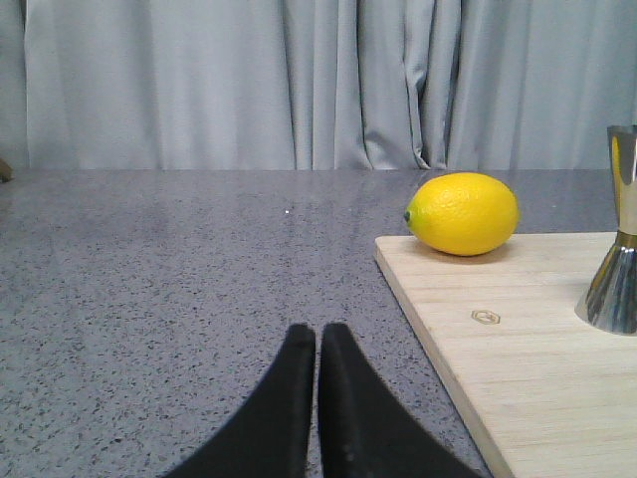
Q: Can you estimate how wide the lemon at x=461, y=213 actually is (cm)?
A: 8.5 cm
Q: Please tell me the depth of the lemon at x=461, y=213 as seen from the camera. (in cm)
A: 35.4 cm
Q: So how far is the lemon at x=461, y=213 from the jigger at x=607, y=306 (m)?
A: 0.107 m
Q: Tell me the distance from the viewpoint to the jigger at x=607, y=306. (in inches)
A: 11.4 in
